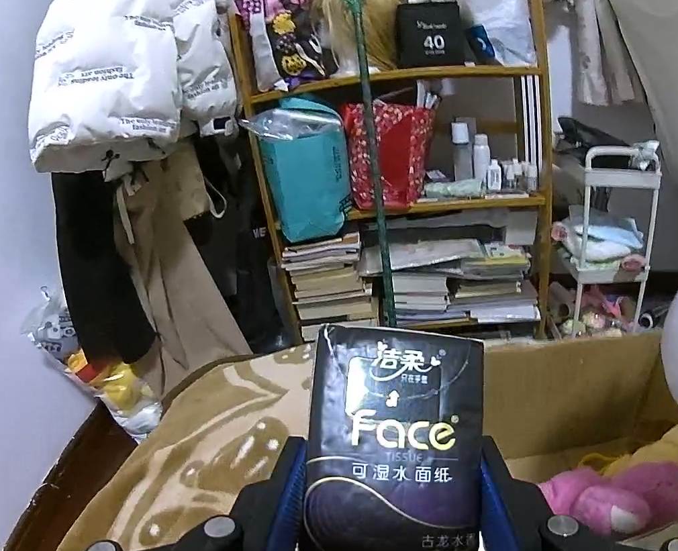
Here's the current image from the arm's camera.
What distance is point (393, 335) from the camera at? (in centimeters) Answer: Around 10.8 cm.
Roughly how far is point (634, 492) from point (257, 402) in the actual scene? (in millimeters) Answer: Straight line: 375 mm.
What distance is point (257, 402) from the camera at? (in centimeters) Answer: The camera is 43.3 cm from point (257, 402).
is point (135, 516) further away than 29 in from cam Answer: no
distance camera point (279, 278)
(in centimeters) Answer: About 106.2 cm.
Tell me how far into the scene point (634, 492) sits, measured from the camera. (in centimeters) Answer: It's roughly 14.3 cm from the lens.
